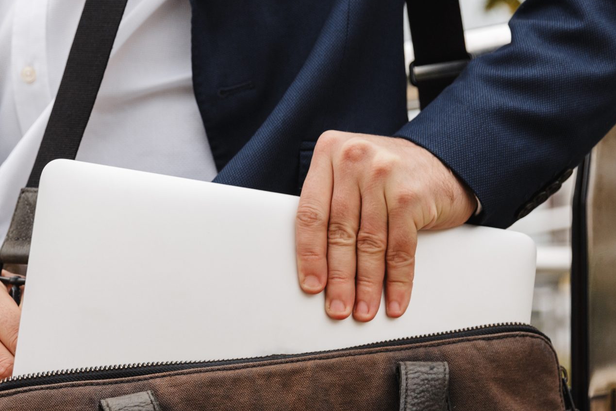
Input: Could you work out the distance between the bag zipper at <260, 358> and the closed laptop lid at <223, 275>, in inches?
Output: ~2.2 inches
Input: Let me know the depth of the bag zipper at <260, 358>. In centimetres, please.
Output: The camera is 72.7 centimetres from the bag zipper at <260, 358>.
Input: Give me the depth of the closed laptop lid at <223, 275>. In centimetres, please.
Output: 72.3 centimetres.
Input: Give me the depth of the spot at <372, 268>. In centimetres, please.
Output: The camera is 74.4 centimetres from the spot at <372, 268>.
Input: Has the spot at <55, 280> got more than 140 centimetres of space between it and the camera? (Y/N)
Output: N
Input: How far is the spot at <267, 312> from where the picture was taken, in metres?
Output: It's about 0.742 metres away.
